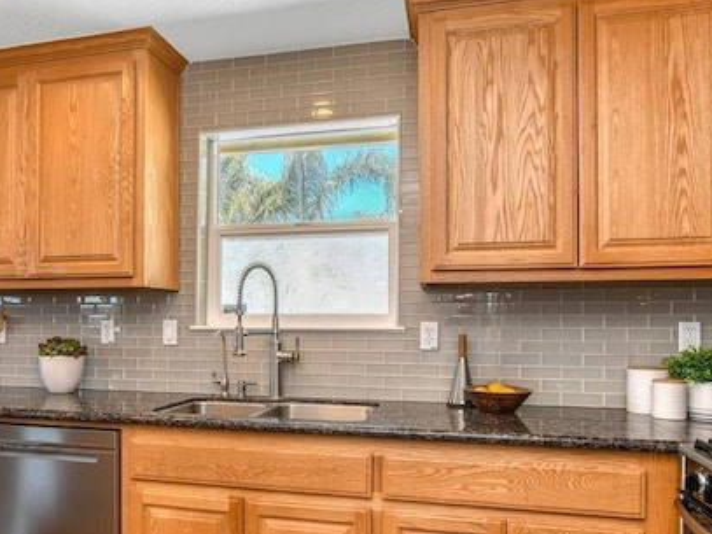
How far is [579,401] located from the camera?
2.56 metres

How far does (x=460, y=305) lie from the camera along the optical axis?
2.66 metres

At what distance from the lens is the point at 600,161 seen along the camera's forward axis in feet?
7.49

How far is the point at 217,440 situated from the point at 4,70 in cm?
187

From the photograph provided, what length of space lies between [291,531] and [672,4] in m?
2.12

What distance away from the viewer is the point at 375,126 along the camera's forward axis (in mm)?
2862

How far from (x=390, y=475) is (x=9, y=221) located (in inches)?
75.1

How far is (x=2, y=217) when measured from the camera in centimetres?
264

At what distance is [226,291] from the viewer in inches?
115

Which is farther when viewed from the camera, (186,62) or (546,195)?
(186,62)

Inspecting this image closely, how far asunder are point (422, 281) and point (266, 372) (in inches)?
33.5

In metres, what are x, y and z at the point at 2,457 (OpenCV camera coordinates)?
(-1.31, 0.71, 2.22)

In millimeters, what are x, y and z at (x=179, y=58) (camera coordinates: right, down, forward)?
(-786, -921, 2837)

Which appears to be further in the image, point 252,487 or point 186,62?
point 186,62

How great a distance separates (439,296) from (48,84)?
6.13ft

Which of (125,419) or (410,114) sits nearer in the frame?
(125,419)

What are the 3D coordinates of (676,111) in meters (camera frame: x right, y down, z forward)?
(1.02, -0.50, 2.27)

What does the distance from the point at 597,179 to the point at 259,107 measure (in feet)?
4.71

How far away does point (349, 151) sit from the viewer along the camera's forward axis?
2.89m

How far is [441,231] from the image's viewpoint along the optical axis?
2337mm

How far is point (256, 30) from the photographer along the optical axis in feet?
8.77
